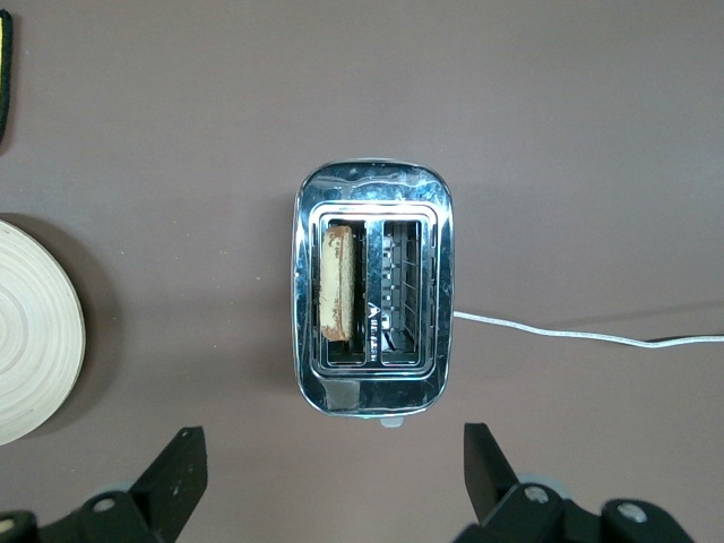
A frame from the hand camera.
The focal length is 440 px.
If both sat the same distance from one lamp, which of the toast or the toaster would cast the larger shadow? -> the toaster
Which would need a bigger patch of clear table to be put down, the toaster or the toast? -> the toaster
